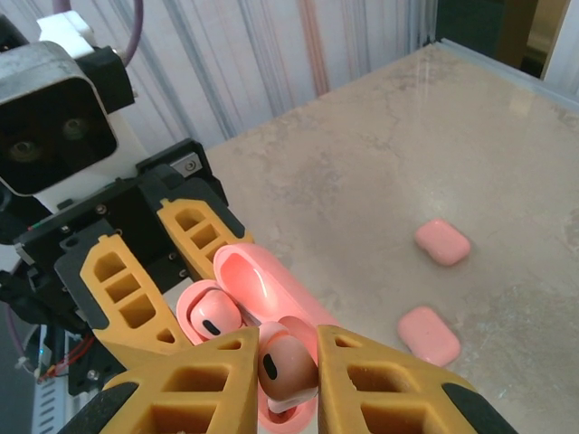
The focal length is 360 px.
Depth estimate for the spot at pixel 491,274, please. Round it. 40 cm.
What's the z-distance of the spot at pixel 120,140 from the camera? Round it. 17 cm.
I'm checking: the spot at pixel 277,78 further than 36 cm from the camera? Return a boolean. True
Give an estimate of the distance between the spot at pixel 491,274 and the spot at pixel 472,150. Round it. 21 cm.
